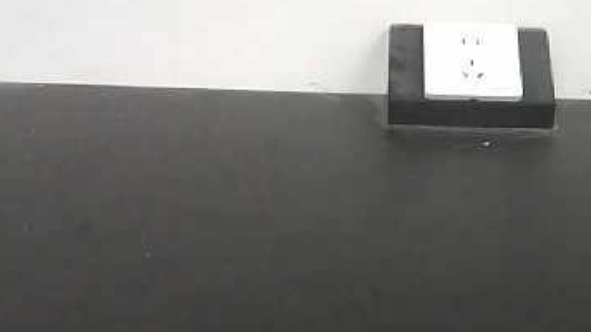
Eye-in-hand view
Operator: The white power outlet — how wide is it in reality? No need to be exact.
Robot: 8 centimeters.
